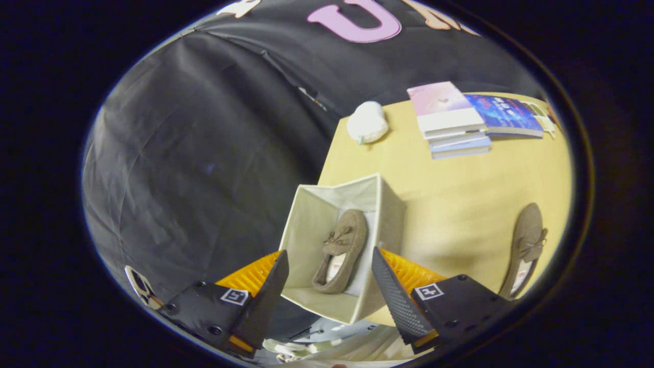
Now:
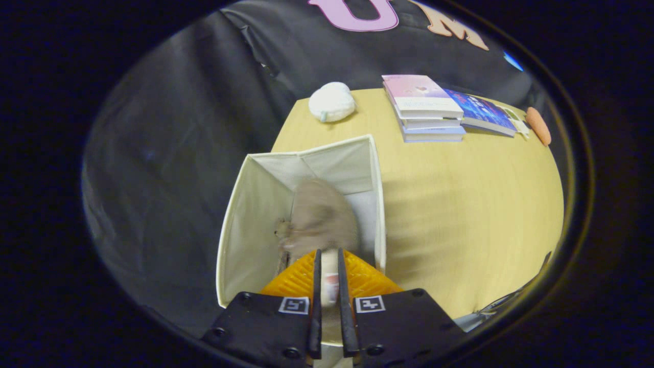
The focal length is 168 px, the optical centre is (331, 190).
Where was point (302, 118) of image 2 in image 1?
[345, 140]
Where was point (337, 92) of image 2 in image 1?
[369, 114]
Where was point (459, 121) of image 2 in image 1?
[483, 132]
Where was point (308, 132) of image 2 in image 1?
[350, 153]
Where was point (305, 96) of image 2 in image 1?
[347, 114]
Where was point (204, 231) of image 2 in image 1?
[267, 238]
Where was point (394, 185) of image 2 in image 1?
[420, 203]
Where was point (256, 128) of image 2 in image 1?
[308, 148]
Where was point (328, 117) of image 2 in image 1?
[365, 140]
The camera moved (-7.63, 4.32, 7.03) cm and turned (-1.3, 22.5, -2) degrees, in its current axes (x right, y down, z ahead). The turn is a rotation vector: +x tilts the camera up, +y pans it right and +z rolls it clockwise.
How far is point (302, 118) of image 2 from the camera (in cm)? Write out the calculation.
Same point in image 1: (345, 140)
Lens distortion: too large to triangulate
Depth by eye ≈ 56.5 cm
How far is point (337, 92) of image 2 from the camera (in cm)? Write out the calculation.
Same point in image 1: (369, 114)
Lens distortion: too large to triangulate
Depth by eye ≈ 41.2 cm
